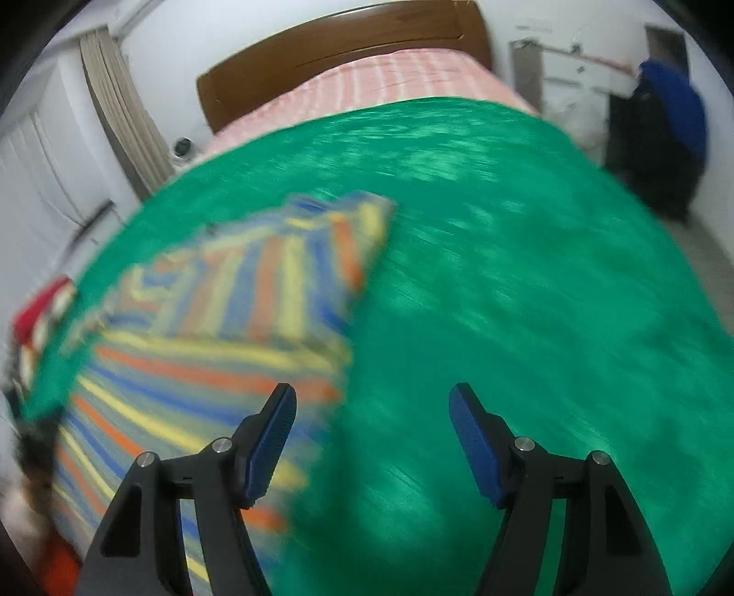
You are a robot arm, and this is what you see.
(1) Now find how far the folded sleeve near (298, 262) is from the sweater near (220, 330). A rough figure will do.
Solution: About 91mm
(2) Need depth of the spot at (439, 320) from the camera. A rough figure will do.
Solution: About 175mm
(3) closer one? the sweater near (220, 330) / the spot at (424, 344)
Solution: The spot at (424, 344)
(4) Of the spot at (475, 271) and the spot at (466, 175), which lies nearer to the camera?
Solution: The spot at (475, 271)
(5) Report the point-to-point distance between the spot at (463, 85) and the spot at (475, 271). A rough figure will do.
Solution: About 1130mm
